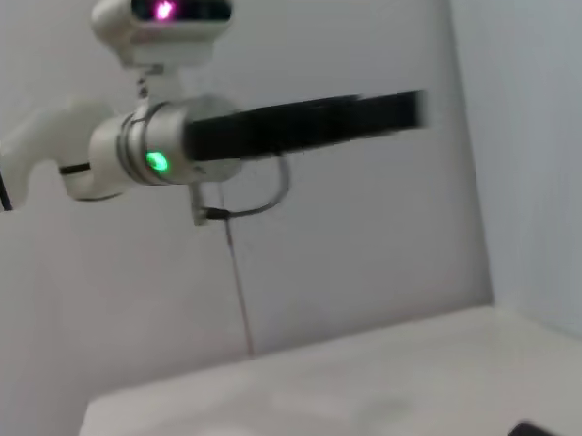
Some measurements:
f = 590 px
what is distance of the spot at x=322, y=69 to the camera
Roughly is fine.
Answer:
86 centimetres
Would the spot at x=349, y=330 be farther from the viewpoint than the spot at x=211, y=423? True or false?
Answer:
true
Measure the spot at x=322, y=69 to the spot at x=349, y=330, straight line. Roughly is fine.
Answer:
40 centimetres
What is the depth value of the spot at x=367, y=14? Roughly is fine.
Answer:
87 centimetres
Quick one: depth of the spot at x=369, y=163? Roughly is fine.
Answer:
90 centimetres
Say the depth of the spot at x=267, y=250. Roughly is fine.
Answer:
88 centimetres
